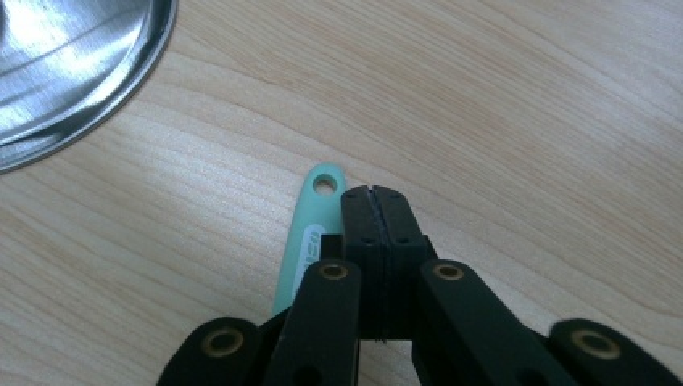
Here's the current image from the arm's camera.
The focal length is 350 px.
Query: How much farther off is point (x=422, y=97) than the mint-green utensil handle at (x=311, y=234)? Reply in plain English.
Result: Around 43 millimeters, I think.
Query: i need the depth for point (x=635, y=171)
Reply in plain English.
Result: 133 millimeters.
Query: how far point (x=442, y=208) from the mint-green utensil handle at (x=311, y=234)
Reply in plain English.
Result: I'd say 52 millimeters.
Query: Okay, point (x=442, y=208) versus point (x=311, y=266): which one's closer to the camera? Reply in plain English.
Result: point (x=311, y=266)
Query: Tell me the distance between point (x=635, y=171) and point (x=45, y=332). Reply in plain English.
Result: approx 207 millimeters
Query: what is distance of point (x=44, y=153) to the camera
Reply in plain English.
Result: Estimated at 117 millimeters.
